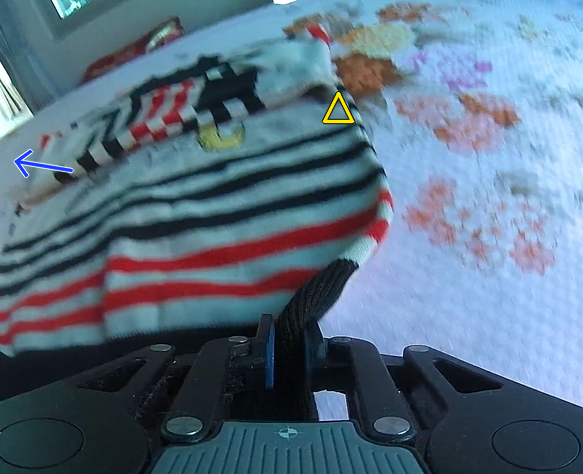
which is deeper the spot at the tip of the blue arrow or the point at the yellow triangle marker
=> spot at the tip of the blue arrow
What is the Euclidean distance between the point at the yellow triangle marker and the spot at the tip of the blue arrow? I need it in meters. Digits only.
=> 0.646
